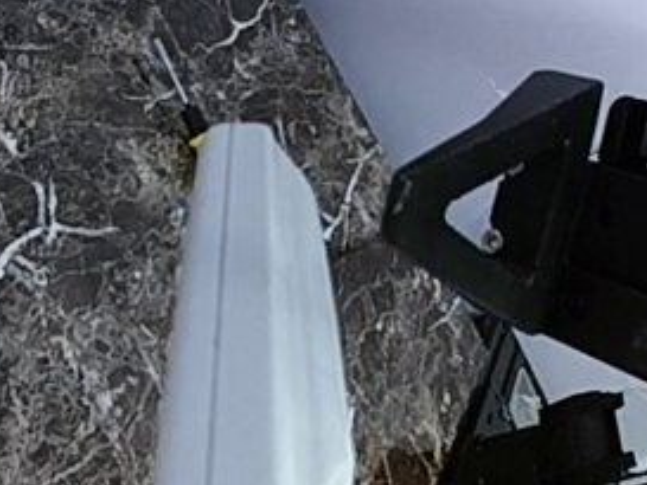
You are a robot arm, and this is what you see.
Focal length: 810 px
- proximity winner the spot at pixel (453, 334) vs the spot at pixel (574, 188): The spot at pixel (574, 188).
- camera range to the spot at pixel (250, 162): 14cm.
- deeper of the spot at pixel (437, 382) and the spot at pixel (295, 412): The spot at pixel (437, 382).
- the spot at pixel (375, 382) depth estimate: 60cm.
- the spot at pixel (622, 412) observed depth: 60cm.
